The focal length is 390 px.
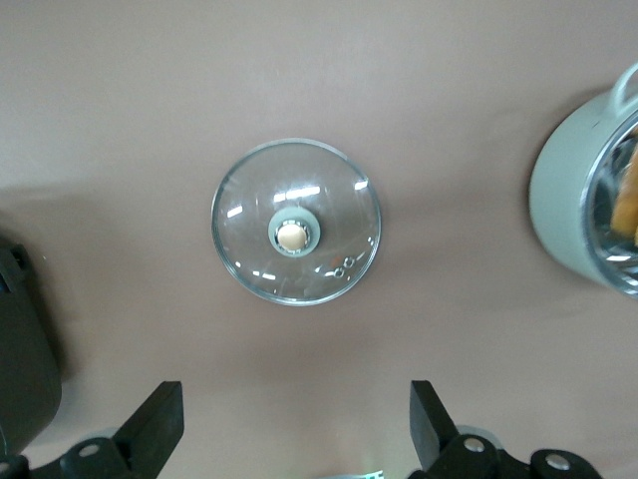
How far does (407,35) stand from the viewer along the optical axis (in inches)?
18.85

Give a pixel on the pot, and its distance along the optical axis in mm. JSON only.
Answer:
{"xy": [568, 210], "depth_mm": 425}

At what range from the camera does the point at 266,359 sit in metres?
0.61

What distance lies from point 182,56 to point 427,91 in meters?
0.32

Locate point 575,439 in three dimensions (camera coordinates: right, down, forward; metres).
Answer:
(0.415, 0.320, 0.626)

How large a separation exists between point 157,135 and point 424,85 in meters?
0.36

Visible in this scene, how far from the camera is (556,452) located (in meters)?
0.10

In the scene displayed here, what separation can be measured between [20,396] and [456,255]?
630mm

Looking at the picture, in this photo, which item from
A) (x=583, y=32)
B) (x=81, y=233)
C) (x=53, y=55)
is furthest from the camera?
(x=81, y=233)

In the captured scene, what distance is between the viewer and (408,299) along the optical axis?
0.57 metres

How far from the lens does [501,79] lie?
48.7 cm

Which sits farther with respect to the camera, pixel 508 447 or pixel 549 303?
pixel 508 447

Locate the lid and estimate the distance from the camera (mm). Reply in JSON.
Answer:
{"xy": [250, 221], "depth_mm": 550}

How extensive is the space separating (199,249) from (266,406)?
0.28m

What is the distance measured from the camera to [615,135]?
38.3 cm

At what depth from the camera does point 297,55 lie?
1.605ft

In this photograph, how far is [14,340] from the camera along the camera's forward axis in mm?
521

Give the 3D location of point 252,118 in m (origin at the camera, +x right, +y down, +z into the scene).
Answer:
(-0.092, -0.167, 0.512)

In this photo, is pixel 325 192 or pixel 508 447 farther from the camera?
pixel 508 447
